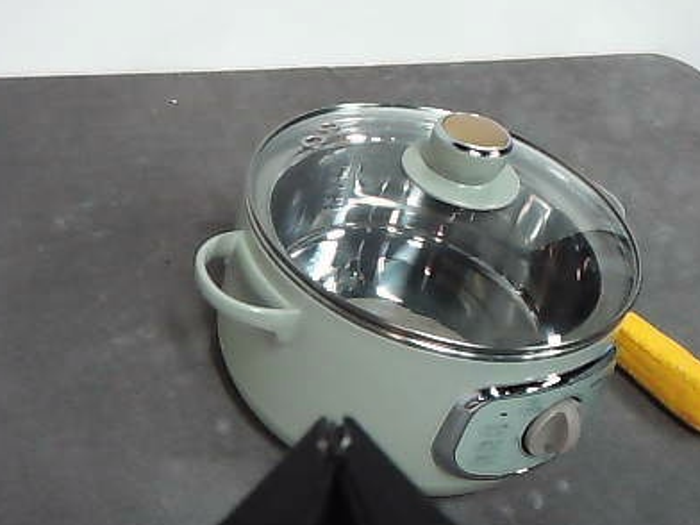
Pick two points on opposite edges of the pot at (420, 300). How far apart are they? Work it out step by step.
True size ≈ 22.2 cm
Edge pixels: (237, 226), (615, 363)
Size in the image = √((615 - 237)² + (363 - 226)²) = 402 px
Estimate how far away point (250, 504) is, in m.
0.10
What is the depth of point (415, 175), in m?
0.45
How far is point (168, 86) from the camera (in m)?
0.81
